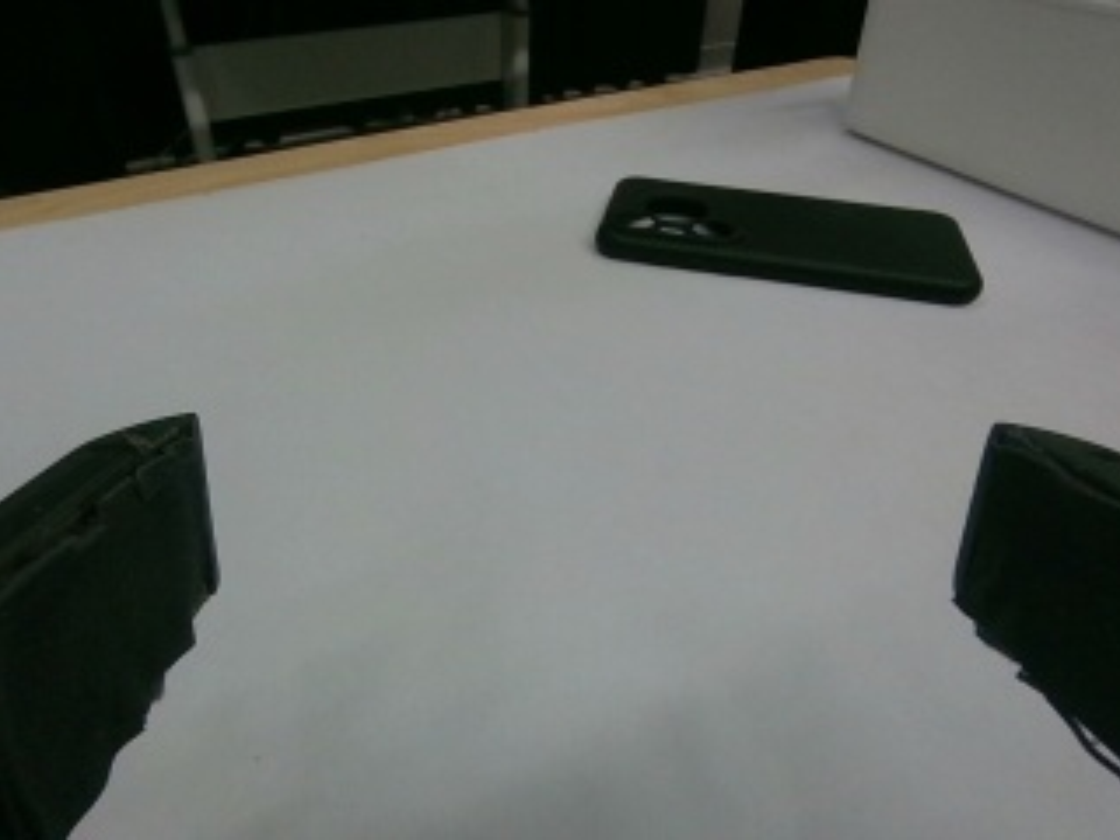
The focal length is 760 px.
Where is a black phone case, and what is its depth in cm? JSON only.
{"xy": [873, 250], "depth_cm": 33.4}
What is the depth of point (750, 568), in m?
0.21
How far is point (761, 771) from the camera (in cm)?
16.4
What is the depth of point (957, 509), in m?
0.23
